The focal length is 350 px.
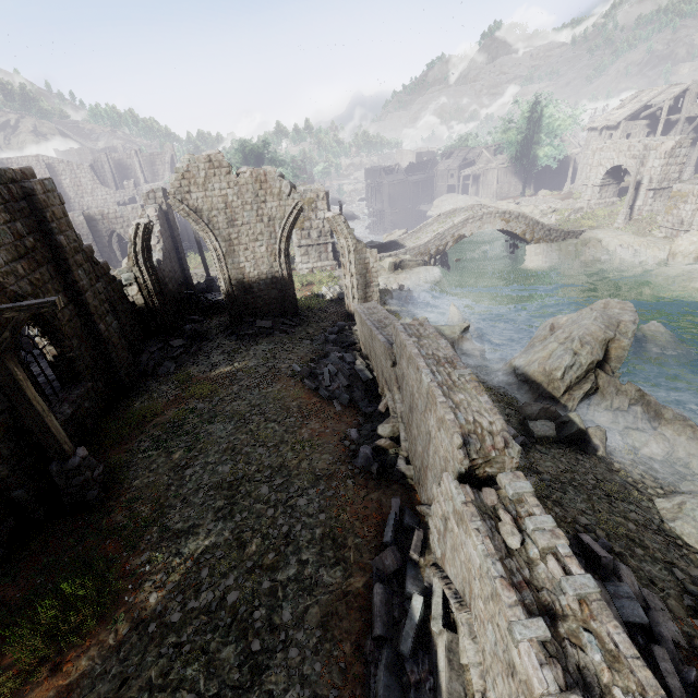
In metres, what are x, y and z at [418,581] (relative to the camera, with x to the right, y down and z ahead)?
(1.04, 3.51, 5.26)

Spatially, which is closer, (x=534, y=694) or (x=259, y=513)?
(x=534, y=694)

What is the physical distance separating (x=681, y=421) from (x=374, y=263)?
12828 millimetres

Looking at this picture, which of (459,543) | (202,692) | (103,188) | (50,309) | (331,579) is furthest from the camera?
(103,188)

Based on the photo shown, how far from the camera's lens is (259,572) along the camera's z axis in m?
6.08

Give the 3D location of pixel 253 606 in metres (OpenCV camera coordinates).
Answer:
(-1.53, 4.14, 5.61)

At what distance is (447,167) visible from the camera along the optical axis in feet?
228

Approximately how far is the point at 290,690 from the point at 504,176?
68.1 metres

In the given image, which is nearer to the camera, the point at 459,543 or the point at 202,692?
the point at 459,543

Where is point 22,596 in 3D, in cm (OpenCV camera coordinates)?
(-586, 443, 626)

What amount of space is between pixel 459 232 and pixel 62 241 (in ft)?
91.3

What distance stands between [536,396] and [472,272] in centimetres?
2157

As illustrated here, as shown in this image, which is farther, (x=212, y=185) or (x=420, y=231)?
(x=420, y=231)

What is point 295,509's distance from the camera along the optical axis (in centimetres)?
721

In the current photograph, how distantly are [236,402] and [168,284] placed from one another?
13092 mm

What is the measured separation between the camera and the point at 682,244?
950 inches

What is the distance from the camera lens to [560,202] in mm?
42219

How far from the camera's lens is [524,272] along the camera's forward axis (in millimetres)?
29859

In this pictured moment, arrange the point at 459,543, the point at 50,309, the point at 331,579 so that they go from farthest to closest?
the point at 50,309, the point at 331,579, the point at 459,543

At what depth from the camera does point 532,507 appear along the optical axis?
389 cm

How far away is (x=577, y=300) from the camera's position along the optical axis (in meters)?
23.8

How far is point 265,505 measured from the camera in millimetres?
7395

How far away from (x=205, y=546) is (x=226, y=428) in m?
3.78
